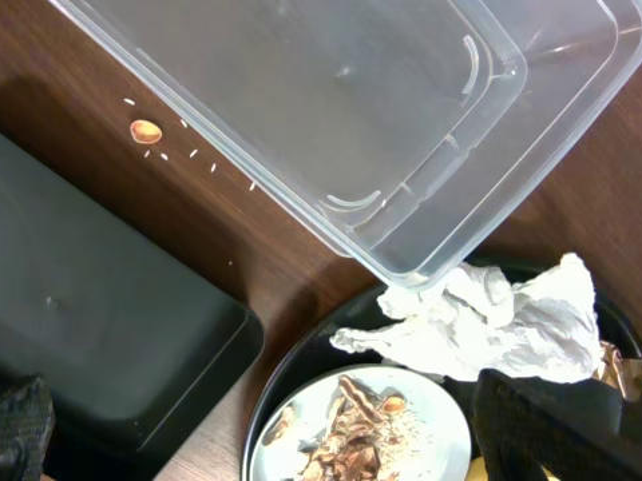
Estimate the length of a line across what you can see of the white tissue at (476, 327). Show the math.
Real span ≈ 20.9 cm
Edge pixels: (332, 342), (595, 315)
Span in the image = √((595 - 332)² + (342 - 315)²) = 264 px
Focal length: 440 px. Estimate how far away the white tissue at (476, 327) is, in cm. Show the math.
Depth = focal length · real span / span in the image = 440 · 20.9 / 264 = 34.8 cm
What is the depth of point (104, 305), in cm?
32.4
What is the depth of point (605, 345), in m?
0.35
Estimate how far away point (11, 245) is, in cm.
30.6
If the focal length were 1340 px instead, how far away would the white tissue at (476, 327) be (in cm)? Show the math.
Depth = focal length · real span / span in the image = 1340 · 20.9 / 264 = 106.1 cm
